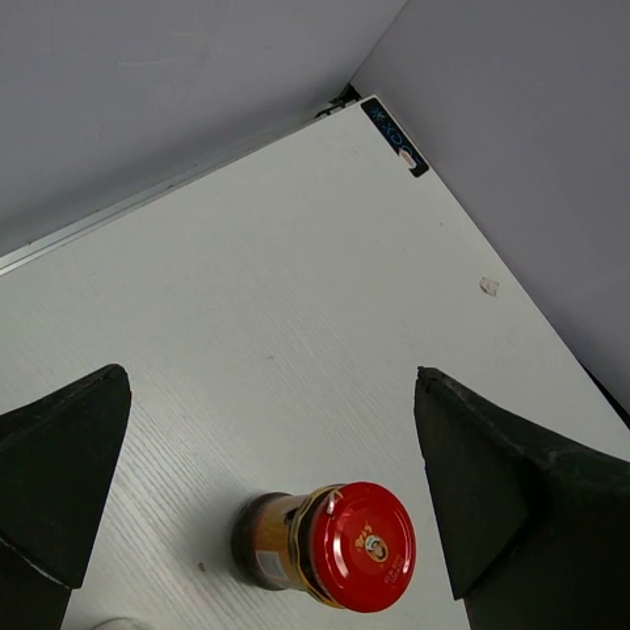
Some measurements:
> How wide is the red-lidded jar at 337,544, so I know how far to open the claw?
6 cm
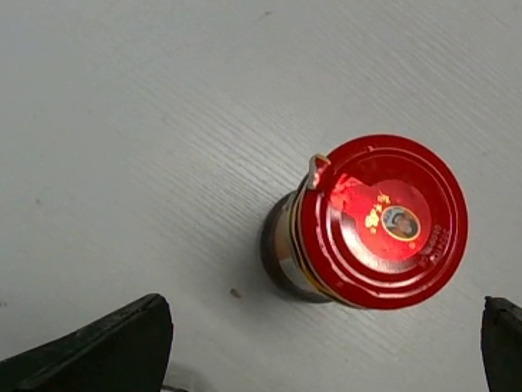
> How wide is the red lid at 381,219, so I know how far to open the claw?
7 cm
